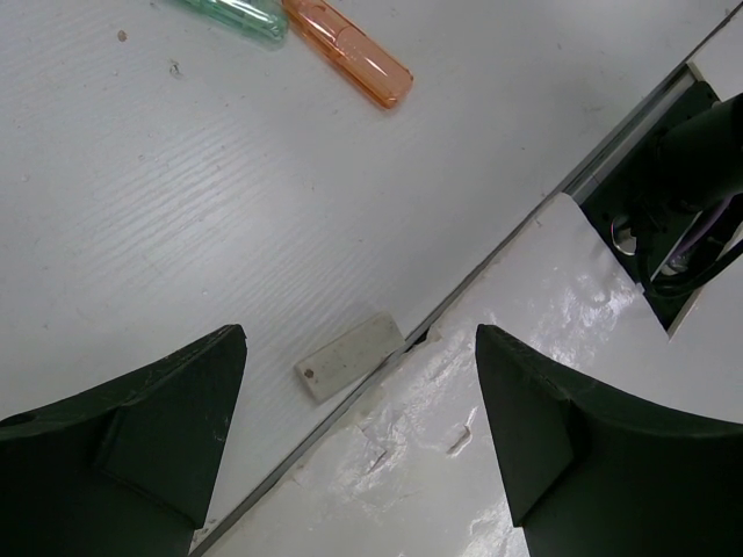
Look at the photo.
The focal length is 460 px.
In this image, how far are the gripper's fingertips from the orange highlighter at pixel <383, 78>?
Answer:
roughly 17.0 cm
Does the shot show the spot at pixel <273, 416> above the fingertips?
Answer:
no
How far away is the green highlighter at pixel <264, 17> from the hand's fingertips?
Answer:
roughly 18.7 cm
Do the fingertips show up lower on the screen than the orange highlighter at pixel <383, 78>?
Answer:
yes
